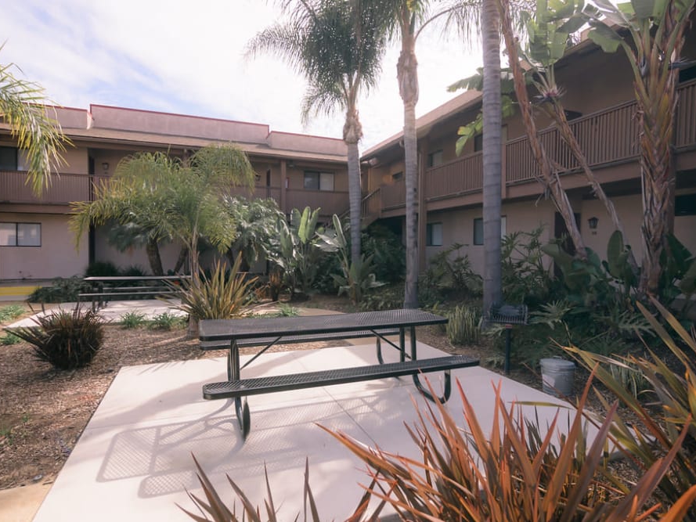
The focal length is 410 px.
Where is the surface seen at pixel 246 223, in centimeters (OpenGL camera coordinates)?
(-351, 129, -1416)

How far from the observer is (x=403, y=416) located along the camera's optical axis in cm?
392

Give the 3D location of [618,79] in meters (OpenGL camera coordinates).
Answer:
(6.47, 4.35, -9.88)

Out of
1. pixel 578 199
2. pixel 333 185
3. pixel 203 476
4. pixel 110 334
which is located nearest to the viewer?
pixel 203 476

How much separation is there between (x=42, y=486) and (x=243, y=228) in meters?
11.7

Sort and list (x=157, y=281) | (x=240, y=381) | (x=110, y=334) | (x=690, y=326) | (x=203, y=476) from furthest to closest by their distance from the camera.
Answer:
(x=157, y=281) → (x=110, y=334) → (x=690, y=326) → (x=240, y=381) → (x=203, y=476)

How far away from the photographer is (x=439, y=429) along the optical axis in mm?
1447

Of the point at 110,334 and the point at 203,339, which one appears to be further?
the point at 110,334

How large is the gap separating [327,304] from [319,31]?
819cm

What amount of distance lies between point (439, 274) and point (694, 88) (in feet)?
21.5

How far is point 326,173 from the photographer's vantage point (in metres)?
21.2

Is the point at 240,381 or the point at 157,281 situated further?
the point at 157,281

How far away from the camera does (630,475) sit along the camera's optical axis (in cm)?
288

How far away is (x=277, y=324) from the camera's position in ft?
14.5

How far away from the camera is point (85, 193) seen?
1583 centimetres

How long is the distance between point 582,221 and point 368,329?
962 centimetres

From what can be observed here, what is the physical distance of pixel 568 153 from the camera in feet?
30.0

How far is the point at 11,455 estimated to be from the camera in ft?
10.4

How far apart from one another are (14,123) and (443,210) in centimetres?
1355

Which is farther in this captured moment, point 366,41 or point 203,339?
point 366,41

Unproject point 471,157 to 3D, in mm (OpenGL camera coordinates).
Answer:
(3660, 3057, -12190)

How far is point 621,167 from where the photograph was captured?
7975mm

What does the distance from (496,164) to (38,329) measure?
24.0 feet
